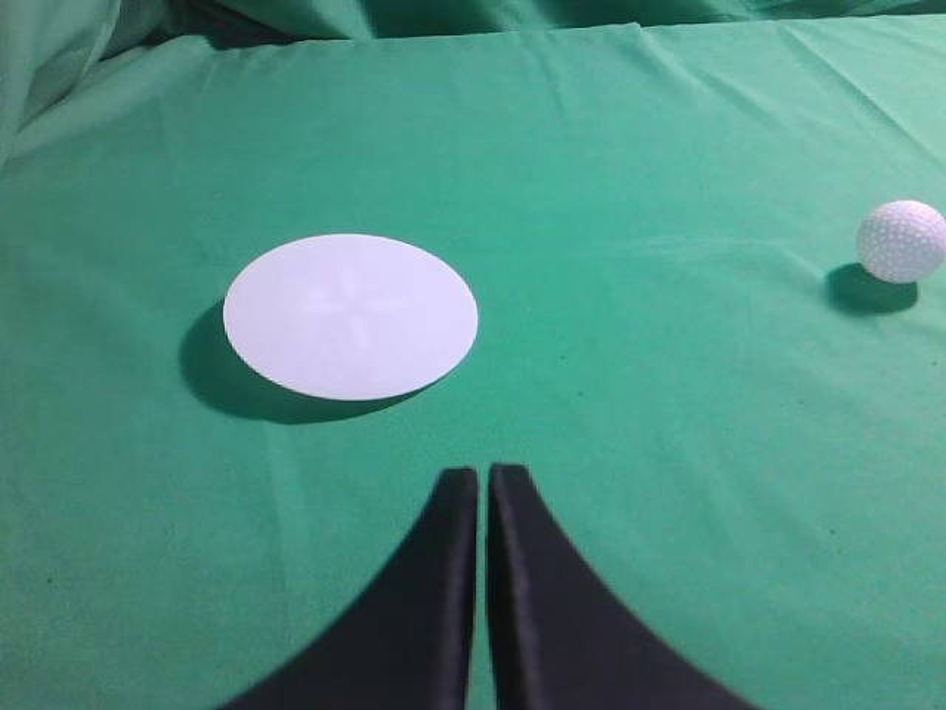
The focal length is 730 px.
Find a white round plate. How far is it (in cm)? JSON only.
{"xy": [351, 315], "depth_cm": 34.6}
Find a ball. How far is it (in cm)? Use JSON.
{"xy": [902, 241], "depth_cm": 34.6}
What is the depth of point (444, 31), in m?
0.688
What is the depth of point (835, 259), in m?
0.384
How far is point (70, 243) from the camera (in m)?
0.408
